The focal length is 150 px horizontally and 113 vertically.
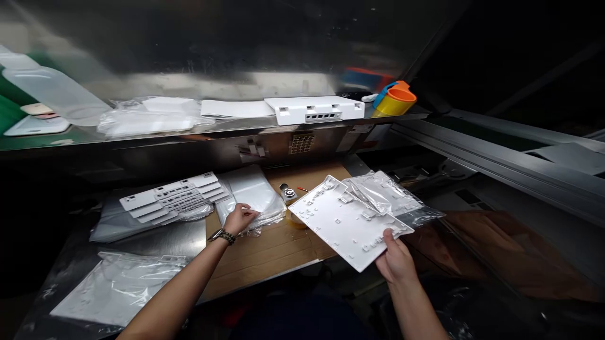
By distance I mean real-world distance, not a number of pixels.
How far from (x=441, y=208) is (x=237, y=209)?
1294 mm

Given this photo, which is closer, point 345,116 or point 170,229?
point 345,116

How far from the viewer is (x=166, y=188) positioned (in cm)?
43.0

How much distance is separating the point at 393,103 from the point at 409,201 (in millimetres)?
441

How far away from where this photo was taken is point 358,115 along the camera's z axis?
14.75 inches

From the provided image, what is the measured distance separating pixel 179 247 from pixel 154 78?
2.022 feet

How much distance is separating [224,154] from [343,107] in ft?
1.746

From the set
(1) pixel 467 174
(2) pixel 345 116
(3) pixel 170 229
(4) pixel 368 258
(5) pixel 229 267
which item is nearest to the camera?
(4) pixel 368 258

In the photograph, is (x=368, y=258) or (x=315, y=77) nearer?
(x=368, y=258)

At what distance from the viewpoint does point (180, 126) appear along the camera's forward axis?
11.17 inches

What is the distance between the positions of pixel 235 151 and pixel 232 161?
0.198 ft

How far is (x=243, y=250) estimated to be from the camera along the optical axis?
491 millimetres

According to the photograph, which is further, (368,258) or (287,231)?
(287,231)

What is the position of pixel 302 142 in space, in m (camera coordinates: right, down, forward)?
(0.010, -0.157, 0.620)

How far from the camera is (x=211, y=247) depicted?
1.129 feet

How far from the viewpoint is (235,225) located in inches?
16.13

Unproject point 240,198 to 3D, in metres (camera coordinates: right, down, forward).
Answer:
(-0.228, 0.135, 0.564)

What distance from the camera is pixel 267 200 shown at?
0.566m

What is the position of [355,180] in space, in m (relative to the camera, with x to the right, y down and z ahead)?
(0.228, 0.048, 0.614)

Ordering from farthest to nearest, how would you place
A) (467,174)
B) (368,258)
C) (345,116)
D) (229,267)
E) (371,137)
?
1. (371,137)
2. (467,174)
3. (229,267)
4. (345,116)
5. (368,258)

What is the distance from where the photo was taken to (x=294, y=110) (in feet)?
1.057

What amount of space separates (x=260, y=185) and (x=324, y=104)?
0.445m

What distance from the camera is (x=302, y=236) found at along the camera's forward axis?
530 mm
